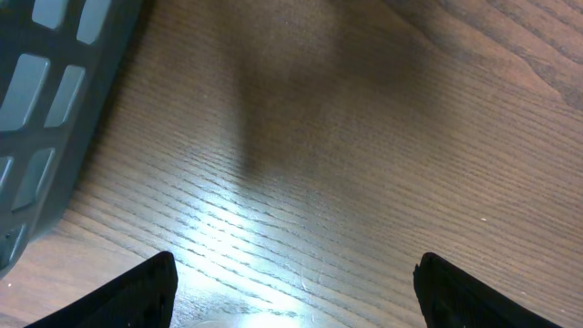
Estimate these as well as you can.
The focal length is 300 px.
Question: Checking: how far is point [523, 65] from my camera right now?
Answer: approx. 17.4 centimeters

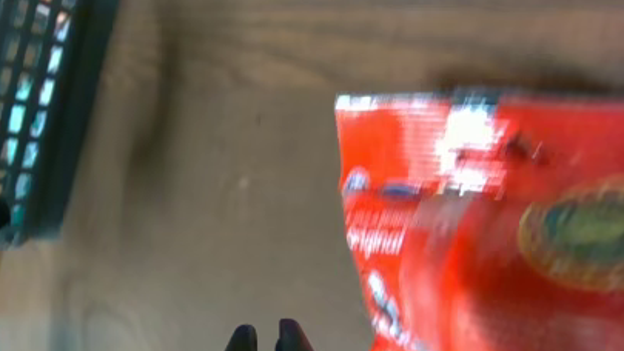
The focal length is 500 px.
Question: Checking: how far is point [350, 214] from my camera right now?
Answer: approx. 15.1 centimeters

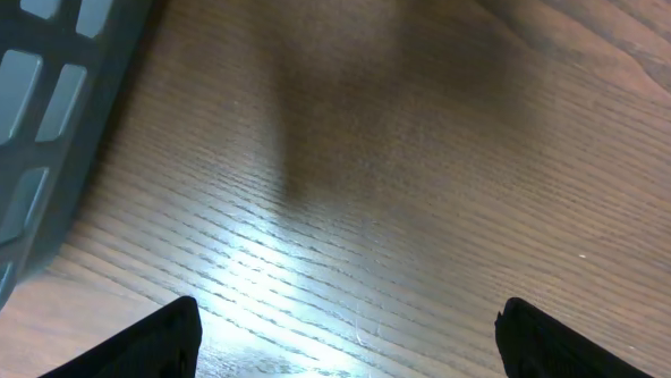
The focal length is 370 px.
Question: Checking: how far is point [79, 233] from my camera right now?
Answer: approx. 17.9 centimeters

